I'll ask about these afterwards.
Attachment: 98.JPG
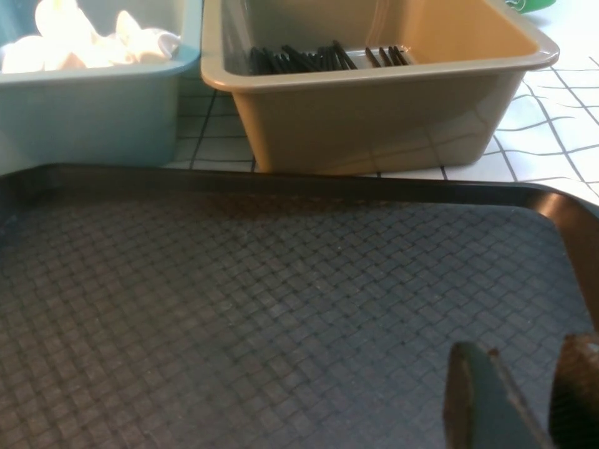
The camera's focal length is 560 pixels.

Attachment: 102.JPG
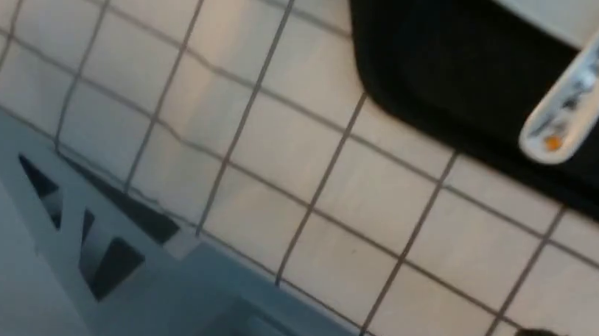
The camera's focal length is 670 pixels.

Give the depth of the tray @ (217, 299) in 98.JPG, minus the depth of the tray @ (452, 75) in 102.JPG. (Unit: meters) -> 0.049
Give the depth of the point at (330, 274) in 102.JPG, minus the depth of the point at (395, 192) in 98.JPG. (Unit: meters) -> -0.083
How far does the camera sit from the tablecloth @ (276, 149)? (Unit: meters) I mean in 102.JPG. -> 0.322
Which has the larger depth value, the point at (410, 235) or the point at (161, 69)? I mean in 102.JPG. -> point at (161, 69)
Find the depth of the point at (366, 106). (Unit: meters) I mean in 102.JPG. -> 0.301
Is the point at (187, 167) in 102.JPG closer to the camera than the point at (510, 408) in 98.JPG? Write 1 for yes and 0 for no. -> 0
